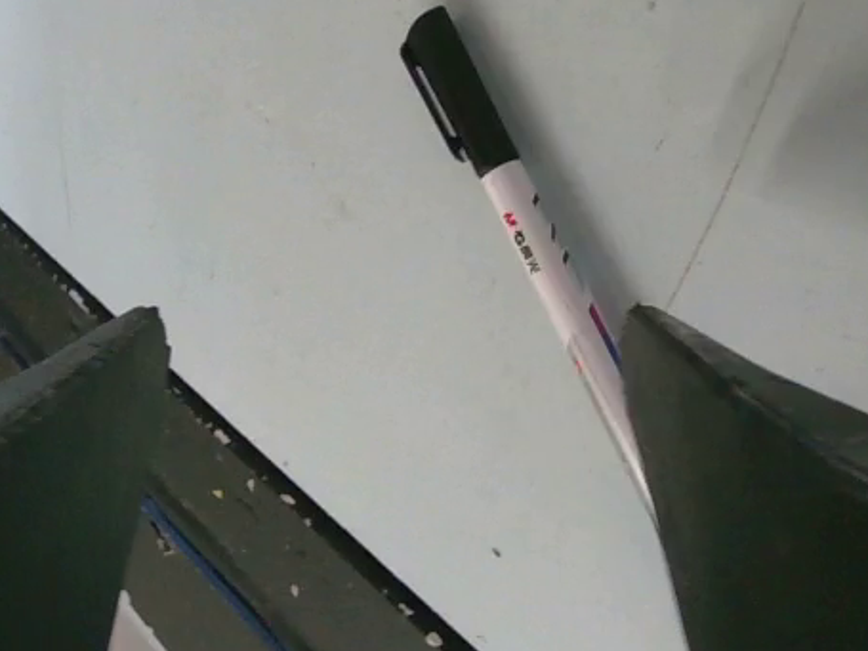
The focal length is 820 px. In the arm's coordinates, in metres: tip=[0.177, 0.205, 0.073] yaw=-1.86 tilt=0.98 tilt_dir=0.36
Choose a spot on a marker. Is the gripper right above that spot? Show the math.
Marker: at (435, 56)
Going straight down, the gripper lands at: (559, 271)
Offset right in the image: about -0.030 m
Offset up in the image: about 0.049 m
Image right, in the arm's axes = (cos(yaw), sin(yaw)) = (cos(-1.86), sin(-1.86)) = (-0.285, -0.958)
Image up, in the arm's axes = (-sin(yaw), cos(yaw)) = (0.958, -0.285)
Move = offset right * image right + offset up * image up = -0.030 * (-0.285, -0.958) + 0.049 * (0.958, -0.285) = (0.055, 0.015) m
Target = tip + move = (0.177, 0.205) + (0.055, 0.015) = (0.232, 0.220) m
Distance to move = sqrt(0.055^2 + 0.015^2) = 0.057 m
Lined up (within 0.02 m)? 0.057 >= 0.02, so no
